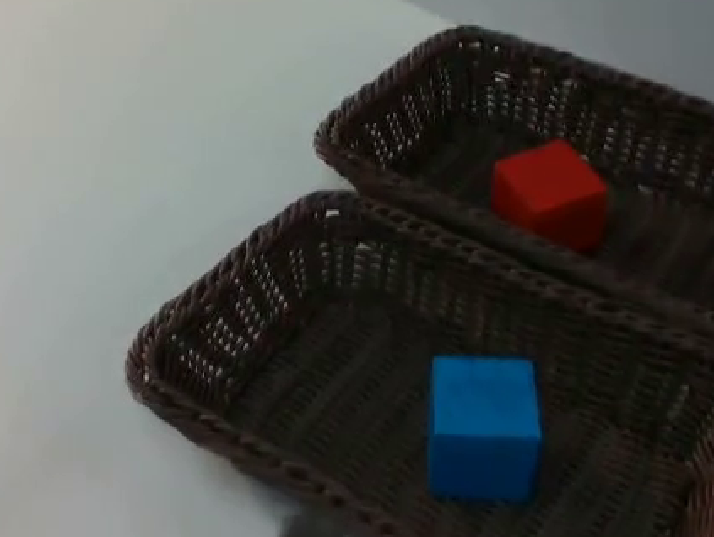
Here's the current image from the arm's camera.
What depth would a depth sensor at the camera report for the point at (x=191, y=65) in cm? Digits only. 82
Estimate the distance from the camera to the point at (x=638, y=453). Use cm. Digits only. 53
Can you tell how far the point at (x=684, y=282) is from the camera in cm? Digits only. 62
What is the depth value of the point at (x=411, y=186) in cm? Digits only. 60
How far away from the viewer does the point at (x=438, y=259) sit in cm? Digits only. 58
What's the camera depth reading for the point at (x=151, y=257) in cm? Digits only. 65
